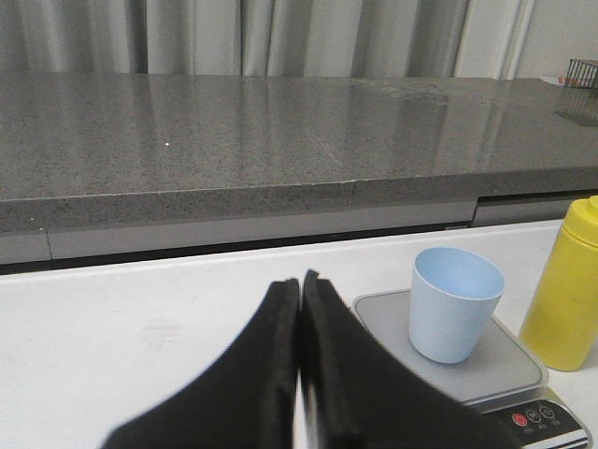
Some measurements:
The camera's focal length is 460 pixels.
The camera depth at the surface at (x=30, y=187) is fifty-two centimetres.
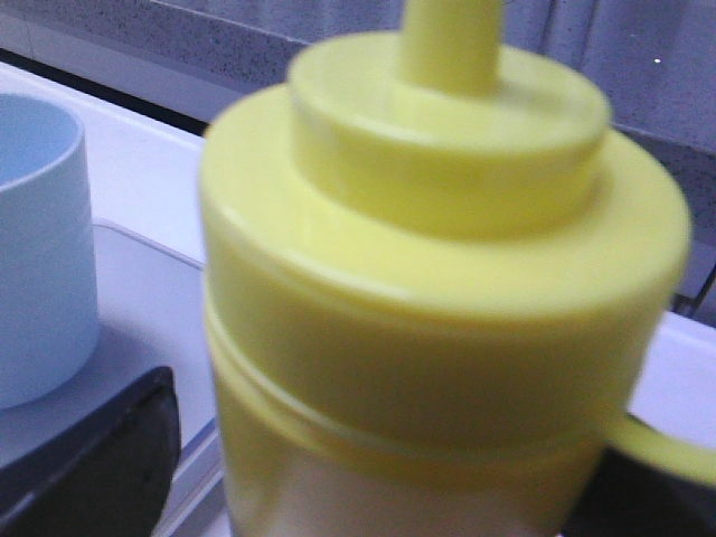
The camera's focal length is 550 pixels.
The camera depth at the surface at (x=84, y=58) is forty-nine centimetres.
